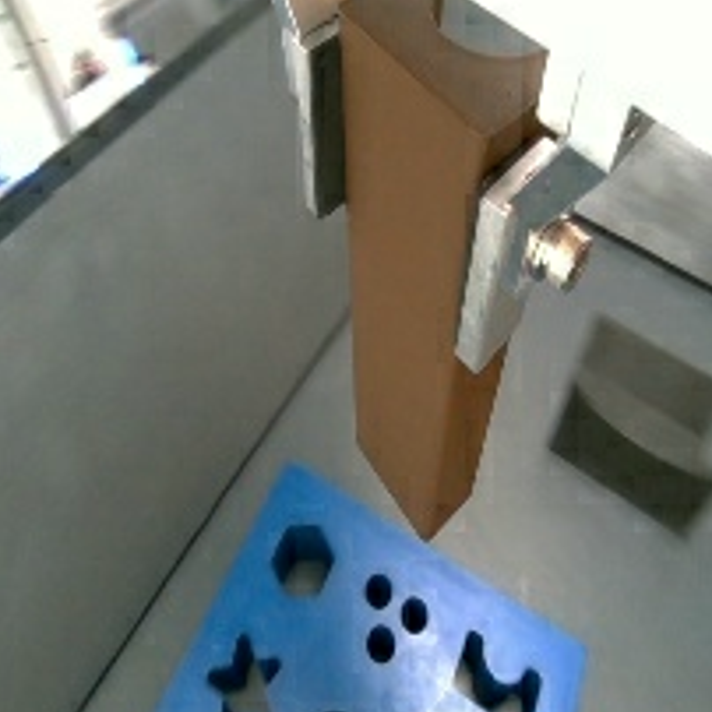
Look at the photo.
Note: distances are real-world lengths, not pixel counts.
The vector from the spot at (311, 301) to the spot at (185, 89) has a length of 169 millimeters.
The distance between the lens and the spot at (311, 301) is 512 millimeters.
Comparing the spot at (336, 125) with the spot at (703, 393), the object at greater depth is the spot at (703, 393).
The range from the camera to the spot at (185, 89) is 446 millimeters.
